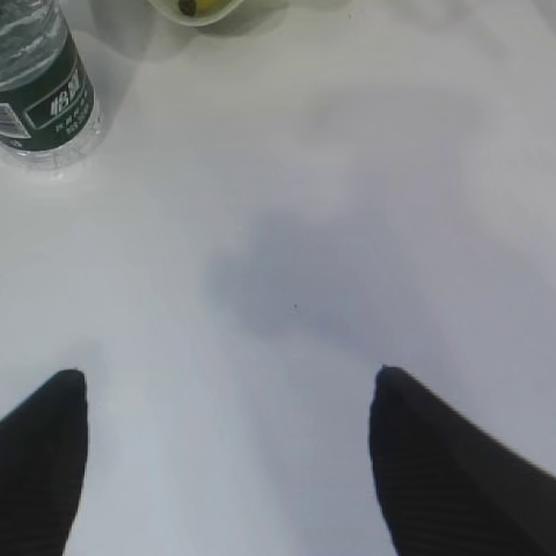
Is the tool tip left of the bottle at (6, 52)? no
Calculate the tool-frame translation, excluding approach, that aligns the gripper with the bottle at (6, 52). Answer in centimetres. Left by 8.7 centimetres, up by 6.8 centimetres.
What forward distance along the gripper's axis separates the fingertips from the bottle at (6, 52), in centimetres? Roughly 14.0 centimetres.
